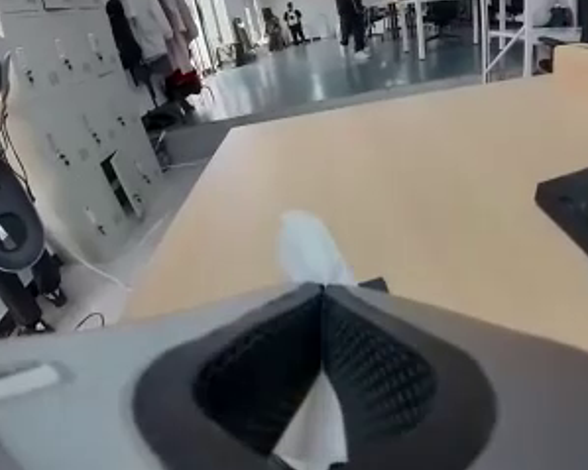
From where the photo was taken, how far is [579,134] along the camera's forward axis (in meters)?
0.328

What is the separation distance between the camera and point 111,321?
1343 mm

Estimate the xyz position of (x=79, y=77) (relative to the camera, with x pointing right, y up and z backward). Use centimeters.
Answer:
(-129.6, 81.4, -137.8)

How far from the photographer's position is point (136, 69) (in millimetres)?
2261

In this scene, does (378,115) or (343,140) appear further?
(378,115)

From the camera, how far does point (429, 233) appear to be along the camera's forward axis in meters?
0.297

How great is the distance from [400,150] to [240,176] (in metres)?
0.269

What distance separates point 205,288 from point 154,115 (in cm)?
286.3

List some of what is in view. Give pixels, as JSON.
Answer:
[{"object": "tissue", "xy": [313, 248]}]

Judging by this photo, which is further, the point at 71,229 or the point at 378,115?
the point at 71,229

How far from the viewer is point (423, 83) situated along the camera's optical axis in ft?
7.222

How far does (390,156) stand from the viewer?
431 mm

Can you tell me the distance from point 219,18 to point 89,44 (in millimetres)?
4768

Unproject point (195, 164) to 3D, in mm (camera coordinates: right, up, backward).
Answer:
(-893, 598, -2565)

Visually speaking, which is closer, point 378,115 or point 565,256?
point 565,256

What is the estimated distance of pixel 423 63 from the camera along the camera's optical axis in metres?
2.699

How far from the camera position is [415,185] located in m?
0.362

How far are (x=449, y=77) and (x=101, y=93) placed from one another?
2.826 meters
